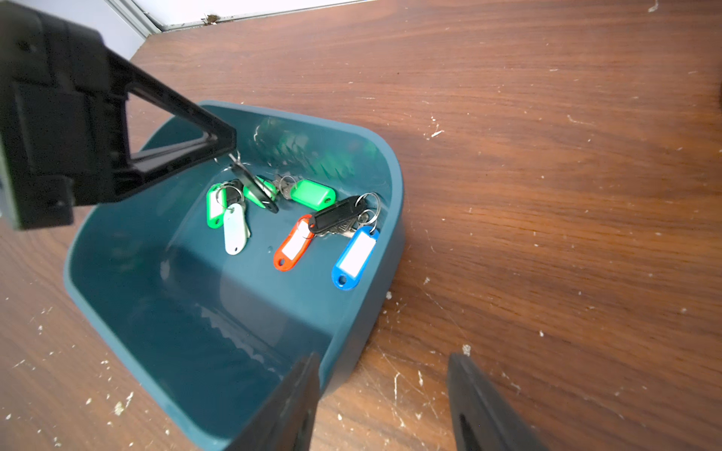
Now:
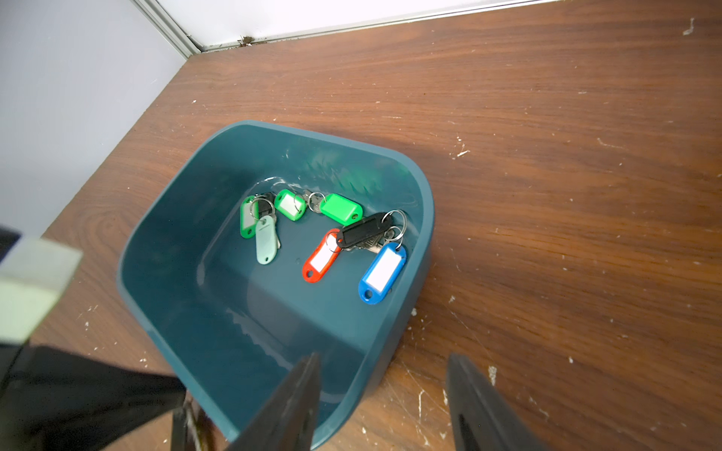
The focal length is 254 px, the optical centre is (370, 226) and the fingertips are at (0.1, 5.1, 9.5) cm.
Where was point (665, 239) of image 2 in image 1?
[630, 212]
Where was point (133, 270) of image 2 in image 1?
[84, 267]
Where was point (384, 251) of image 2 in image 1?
[358, 235]
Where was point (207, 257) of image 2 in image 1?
[172, 250]
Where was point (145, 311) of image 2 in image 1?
[97, 309]
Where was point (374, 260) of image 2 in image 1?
[347, 244]
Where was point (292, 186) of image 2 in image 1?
[262, 172]
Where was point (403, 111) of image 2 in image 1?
[376, 91]
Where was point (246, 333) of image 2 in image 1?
[215, 326]
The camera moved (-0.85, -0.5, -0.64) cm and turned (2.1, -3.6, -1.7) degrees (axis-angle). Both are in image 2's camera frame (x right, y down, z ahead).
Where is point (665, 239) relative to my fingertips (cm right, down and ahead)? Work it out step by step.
Match in image 1: (630, 212)
Lens distortion: small, but non-square pixels can throw off triangulation
Depth ≈ 15.1 cm
Right of the camera = (x − centre x) × depth ÷ focal length = (665 − 370) × 15.1 ÷ 254 = 17.5 cm
Down from the camera = (y − centre y) × depth ÷ focal length = (239 − 226) × 15.1 ÷ 254 = 0.8 cm
From the fingertips = (right, down, depth) − fingertips = (17.5, 0.8, 15.1) − (0.1, 5.1, 9.5) = (17.4, -4.3, 5.6) cm
If I closed now, would that point be between the fingertips? no
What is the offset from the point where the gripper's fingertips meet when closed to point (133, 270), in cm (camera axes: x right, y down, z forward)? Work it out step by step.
Match in image 1: (84, 267)
Lens distortion: small
With the camera's turn undone = (84, 267) rotated by (-2.1, 3.6, 1.7) degrees = (115, 266)
Parallax in x = 115 − 133 = -18 px
Pixels from centre = 115 − 370 = -255 px
Depth = (focal length × move right − pixels from centre × move ahead) ÷ parallax = (254 × (-0.85) − (-255) × (-0.64)) ÷ (-18) = (-215.9 − 163.2) ÷ (-18) = -379.1 ÷ (-18) = 21.1 cm
Right of the camera ≈ -19.9 cm
Down from the camera ≈ 3.4 cm
From the fingertips = (right, down, depth) − fingertips = (-19.9, 3.4, 21.1) − (0.1, 5.1, 9.5) = (-20.0, -1.7, 11.6) cm
If I closed now, would that point be between the fingertips? no
